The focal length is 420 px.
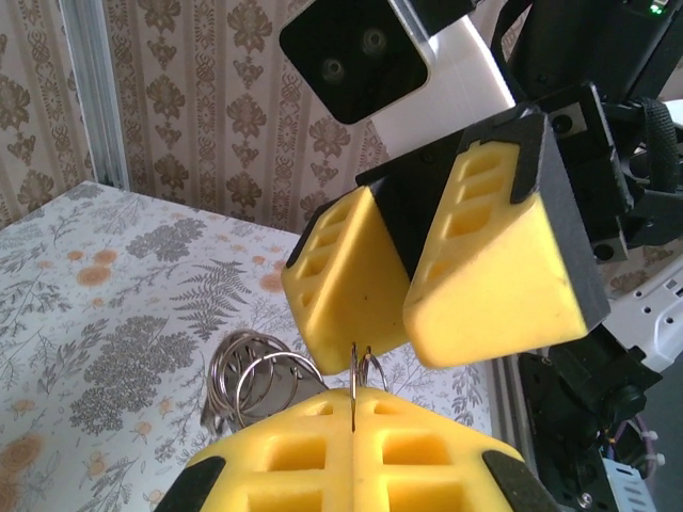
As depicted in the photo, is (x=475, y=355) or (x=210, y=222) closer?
(x=475, y=355)

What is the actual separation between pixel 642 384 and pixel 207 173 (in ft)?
2.280

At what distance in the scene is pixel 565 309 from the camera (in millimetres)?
88

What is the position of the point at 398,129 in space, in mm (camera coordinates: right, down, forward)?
(21, -50, 162)

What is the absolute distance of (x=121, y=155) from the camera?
756mm

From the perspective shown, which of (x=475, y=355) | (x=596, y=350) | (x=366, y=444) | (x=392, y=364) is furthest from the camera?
(x=392, y=364)

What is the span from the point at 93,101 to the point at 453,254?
31.06 inches

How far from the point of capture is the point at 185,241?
0.641m

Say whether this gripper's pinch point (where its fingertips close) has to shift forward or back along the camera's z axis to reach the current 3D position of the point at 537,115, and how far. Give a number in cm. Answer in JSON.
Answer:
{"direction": "forward", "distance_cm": 1.9}

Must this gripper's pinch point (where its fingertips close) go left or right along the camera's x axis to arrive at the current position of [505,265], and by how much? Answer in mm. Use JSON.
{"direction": "right", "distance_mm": 31}

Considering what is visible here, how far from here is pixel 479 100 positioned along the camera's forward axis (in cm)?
14.9

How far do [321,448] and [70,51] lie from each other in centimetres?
78.9

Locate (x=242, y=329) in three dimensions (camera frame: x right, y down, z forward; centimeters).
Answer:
(-12.7, 9.0, 51.7)

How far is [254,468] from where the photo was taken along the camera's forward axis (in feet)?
0.204

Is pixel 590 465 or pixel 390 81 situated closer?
pixel 390 81

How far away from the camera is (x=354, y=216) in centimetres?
13.1

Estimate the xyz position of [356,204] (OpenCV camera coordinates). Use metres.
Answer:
(0.004, -0.017, 0.135)

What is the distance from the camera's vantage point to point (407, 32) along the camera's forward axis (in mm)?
128

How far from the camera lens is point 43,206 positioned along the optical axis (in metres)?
0.649

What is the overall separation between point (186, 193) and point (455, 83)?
2.382ft

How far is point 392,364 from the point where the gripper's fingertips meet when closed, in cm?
43.7

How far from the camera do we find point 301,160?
698 millimetres

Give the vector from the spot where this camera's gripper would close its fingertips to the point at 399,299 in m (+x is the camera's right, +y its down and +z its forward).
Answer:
(0.016, -0.020, 0.045)

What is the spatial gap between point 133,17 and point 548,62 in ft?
2.166

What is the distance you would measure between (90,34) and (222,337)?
51.8 cm

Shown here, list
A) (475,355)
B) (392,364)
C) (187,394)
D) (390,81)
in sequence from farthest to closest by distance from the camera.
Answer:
(392,364)
(187,394)
(390,81)
(475,355)

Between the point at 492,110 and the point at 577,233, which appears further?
the point at 492,110
